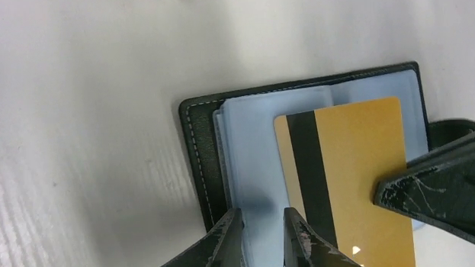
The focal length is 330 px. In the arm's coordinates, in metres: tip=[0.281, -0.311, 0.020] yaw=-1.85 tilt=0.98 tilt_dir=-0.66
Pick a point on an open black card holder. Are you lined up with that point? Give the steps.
Open black card holder: pixel (200, 142)
Spot straight below the gripper: (256, 213)
Error right in the picture: about -0.025 m
Error up in the picture: about 0.032 m
Picture right, in the arm's axes = (cos(yaw), sin(yaw)) = (cos(-1.85), sin(-1.85)) = (-0.276, -0.961)
Picture up, in the arm's axes = (-sin(yaw), cos(yaw)) = (0.961, -0.276)
Move = error right * picture right + error up * picture up = -0.025 * (-0.276, -0.961) + 0.032 * (0.961, -0.276) = (0.038, 0.015) m
New position = tip + move = (0.281, -0.311) + (0.038, 0.015) = (0.319, -0.296) m
Distance to move = sqrt(0.038^2 + 0.015^2) = 0.041 m
Lined up (within 0.02 m)? 0.041 >= 0.02, so no
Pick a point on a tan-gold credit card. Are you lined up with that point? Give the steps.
Tan-gold credit card: pixel (364, 180)
Spot straight below the gripper: (256, 213)
Error right in the picture: about 0.041 m
Error up in the picture: about 0.015 m
Picture right, in the arm's axes = (cos(yaw), sin(yaw)) = (cos(-1.85), sin(-1.85)) = (-0.276, -0.961)
Picture up, in the arm's axes = (-sin(yaw), cos(yaw)) = (0.961, -0.276)
Move = error right * picture right + error up * picture up = 0.041 * (-0.276, -0.961) + 0.015 * (0.961, -0.276) = (0.003, -0.044) m
New position = tip + move = (0.281, -0.311) + (0.003, -0.044) = (0.284, -0.355) m
Distance to move = sqrt(0.003^2 + (-0.044)^2) = 0.044 m
Lined up (within 0.02 m)? 0.044 >= 0.02, so no
